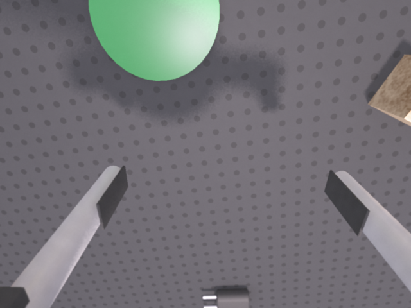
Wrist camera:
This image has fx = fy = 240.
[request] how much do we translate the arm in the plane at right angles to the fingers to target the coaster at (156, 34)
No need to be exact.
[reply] Left by 48 millimeters and up by 70 millimeters.
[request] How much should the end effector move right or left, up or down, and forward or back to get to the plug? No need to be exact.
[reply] Right by 16 millimeters, down by 206 millimeters and forward by 72 millimeters.
